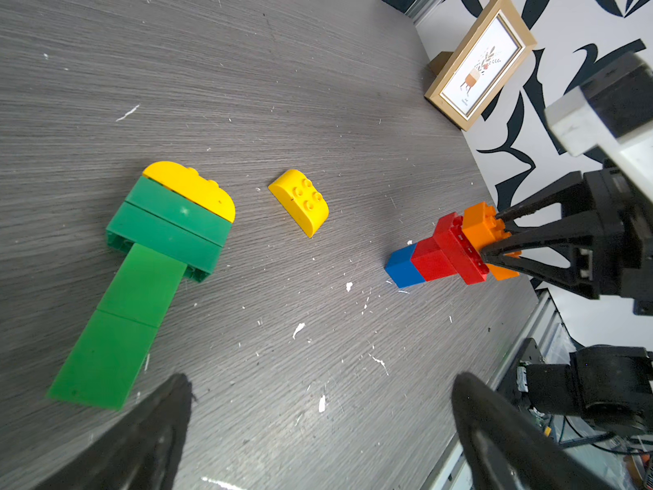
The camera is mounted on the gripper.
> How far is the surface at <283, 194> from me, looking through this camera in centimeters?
25.6 centimeters from the camera.
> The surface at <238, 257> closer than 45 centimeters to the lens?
yes
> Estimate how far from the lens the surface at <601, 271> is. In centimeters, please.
That's 19.9 centimeters.
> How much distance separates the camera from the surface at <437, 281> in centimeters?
That's 39.8 centimeters.
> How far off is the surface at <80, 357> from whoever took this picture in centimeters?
It's 12.8 centimeters away.
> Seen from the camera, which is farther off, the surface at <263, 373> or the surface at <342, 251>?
The surface at <342, 251> is the more distant one.
